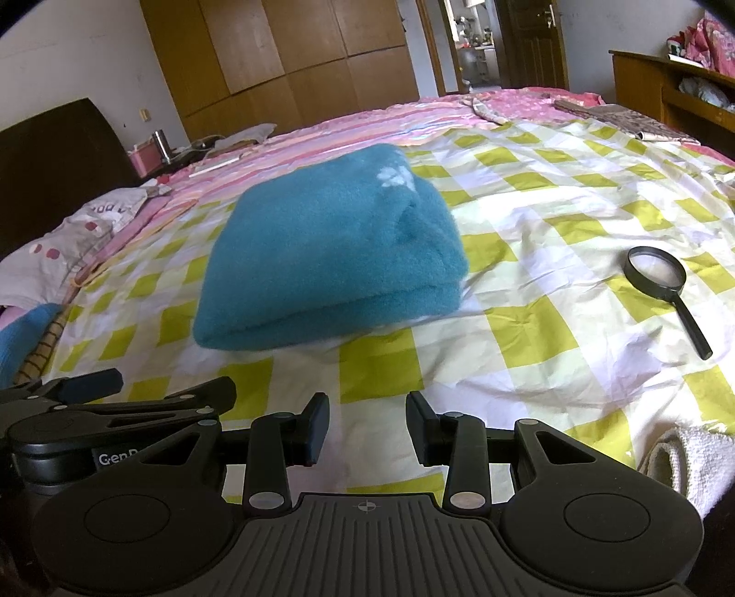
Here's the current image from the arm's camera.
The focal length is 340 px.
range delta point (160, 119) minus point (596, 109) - 1.008m.
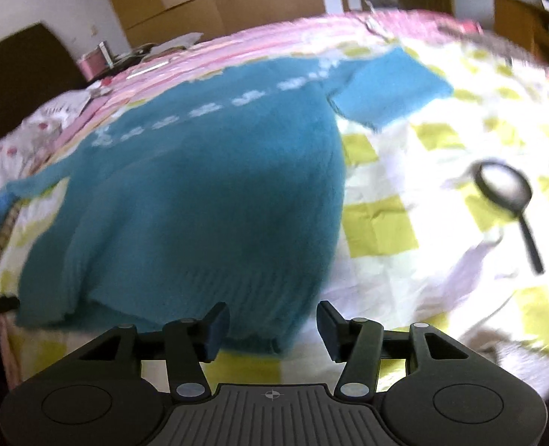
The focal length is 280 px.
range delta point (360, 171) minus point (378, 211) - 0.039m.
